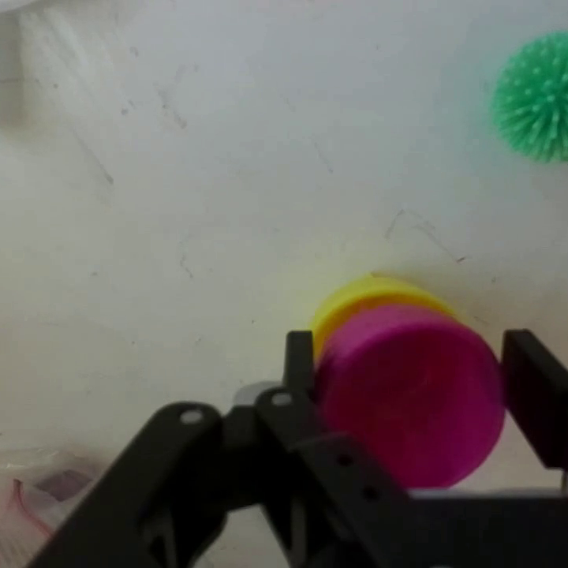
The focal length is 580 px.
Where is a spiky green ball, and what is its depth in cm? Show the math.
Location: (560, 96)
Edges: (552, 161), (567, 31)
Size in the image = sqrt((567 - 552)^2 + (161 - 31)^2) = 131 px
True size: about 3.8 cm
Distance from the camera = focal length * true size / size in the image = 580 * 3.8 / 131 = 16.8 cm
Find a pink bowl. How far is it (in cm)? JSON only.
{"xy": [416, 378], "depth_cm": 18.1}
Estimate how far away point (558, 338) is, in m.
0.238
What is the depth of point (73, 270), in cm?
20.3
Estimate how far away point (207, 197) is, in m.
0.197
